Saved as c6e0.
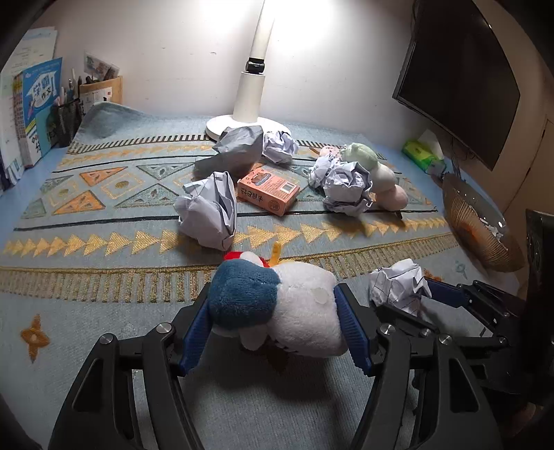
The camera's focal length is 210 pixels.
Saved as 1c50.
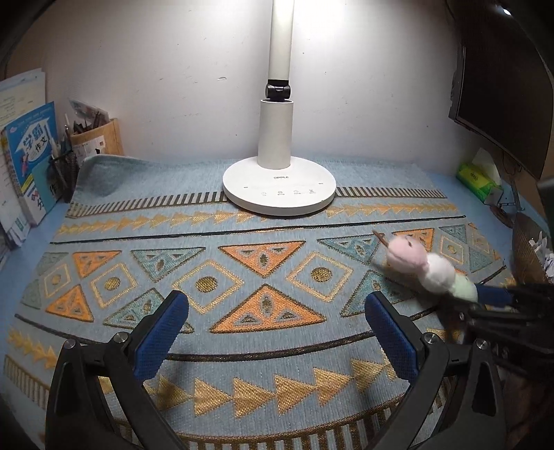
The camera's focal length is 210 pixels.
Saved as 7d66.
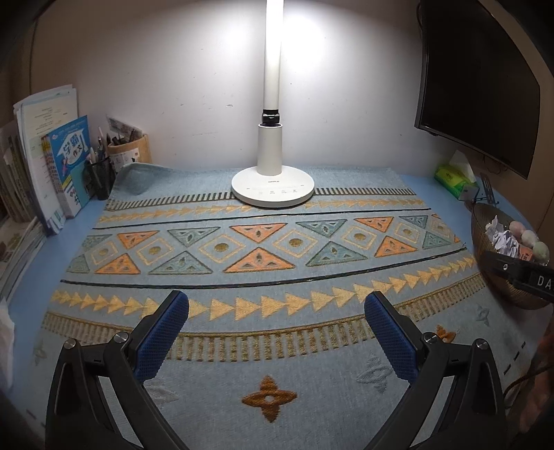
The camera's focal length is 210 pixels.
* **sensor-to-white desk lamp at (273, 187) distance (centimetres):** 38
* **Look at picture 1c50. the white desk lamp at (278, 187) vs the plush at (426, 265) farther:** white desk lamp
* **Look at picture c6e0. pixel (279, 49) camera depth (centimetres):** 33
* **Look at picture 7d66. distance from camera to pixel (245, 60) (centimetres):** 33
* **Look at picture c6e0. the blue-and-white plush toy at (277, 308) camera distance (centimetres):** 10
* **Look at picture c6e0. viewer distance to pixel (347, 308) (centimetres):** 9
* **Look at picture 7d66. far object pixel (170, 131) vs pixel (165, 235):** pixel (170, 131)
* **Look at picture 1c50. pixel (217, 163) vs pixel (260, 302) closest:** pixel (260, 302)
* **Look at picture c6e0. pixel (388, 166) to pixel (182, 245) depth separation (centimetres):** 26
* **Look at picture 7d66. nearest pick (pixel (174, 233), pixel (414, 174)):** pixel (174, 233)
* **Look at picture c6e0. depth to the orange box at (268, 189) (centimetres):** 22
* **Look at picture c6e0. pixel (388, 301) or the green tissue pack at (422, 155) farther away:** green tissue pack at (422, 155)
